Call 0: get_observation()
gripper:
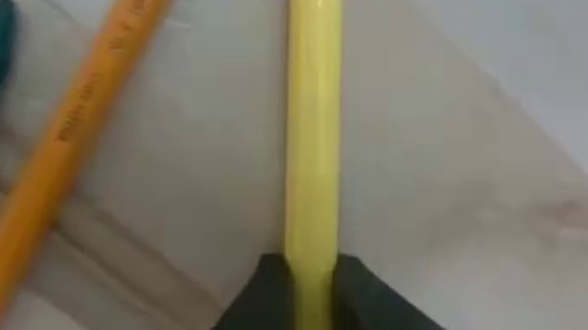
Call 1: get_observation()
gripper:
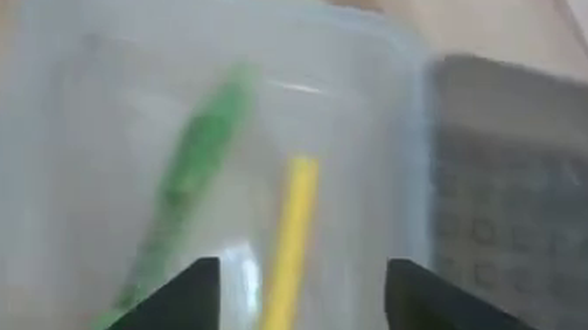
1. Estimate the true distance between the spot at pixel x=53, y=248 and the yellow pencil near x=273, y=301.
7.2 centimetres
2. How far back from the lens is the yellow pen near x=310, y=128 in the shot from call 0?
9.9 centimetres
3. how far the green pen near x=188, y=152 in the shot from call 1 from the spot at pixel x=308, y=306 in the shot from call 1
6.6 centimetres
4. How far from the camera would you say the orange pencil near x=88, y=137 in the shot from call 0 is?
9.1 centimetres
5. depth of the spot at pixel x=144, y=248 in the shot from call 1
18.2 centimetres
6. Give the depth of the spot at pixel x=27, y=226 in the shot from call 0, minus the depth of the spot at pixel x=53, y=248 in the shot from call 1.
-8.7 centimetres
